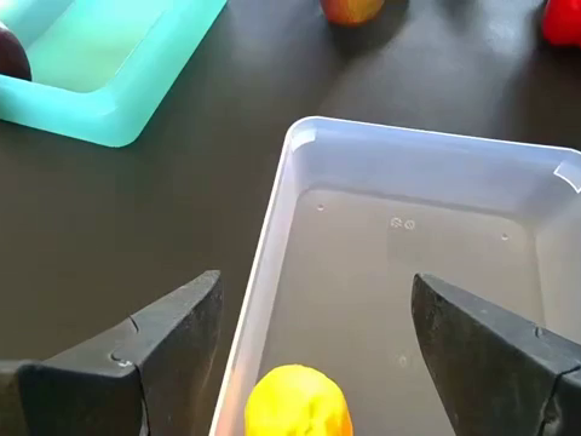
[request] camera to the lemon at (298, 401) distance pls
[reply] Its depth is about 183 millimetres.
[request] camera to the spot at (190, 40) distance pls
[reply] Its depth is about 371 millimetres.
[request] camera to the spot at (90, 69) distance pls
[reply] Its depth is about 372 millimetres.
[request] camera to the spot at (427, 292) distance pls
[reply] Its depth is about 91 millimetres.
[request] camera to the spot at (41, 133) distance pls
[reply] Its depth is about 332 millimetres.
